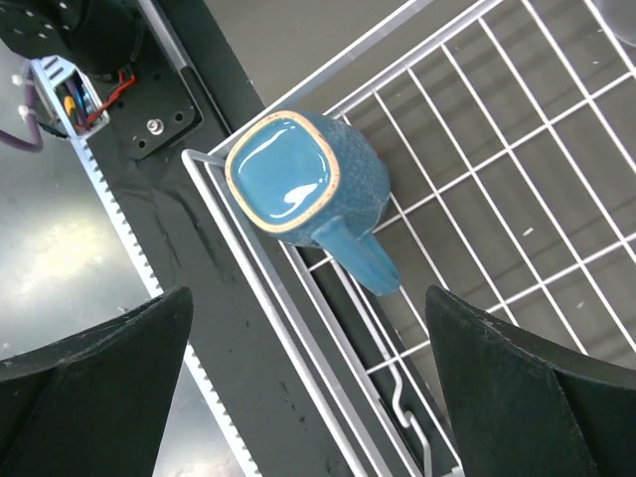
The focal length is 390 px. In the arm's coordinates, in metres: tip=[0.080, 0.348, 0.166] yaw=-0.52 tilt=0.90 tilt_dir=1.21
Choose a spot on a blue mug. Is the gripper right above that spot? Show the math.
Blue mug: at (305, 176)
Spot straight below the gripper: (350, 271)
Error right in the image ≈ -0.006 m
Error up in the image ≈ 0.049 m
Image right, in the arm's axes = (cos(yaw), sin(yaw)) = (cos(-0.52), sin(-0.52)) = (0.868, -0.497)
Image up, in the arm's axes = (-sin(yaw), cos(yaw)) = (0.497, 0.868)
Move = error right * image right + error up * image up = -0.006 * (0.868, -0.497) + 0.049 * (0.497, 0.868) = (0.019, 0.046) m
New position = tip + move = (0.080, 0.348) + (0.019, 0.046) = (0.099, 0.394) m
Length of the move = sqrt(0.019^2 + 0.046^2) = 0.050 m
Lined up (within 0.02 m)? 0.050 >= 0.02, so no
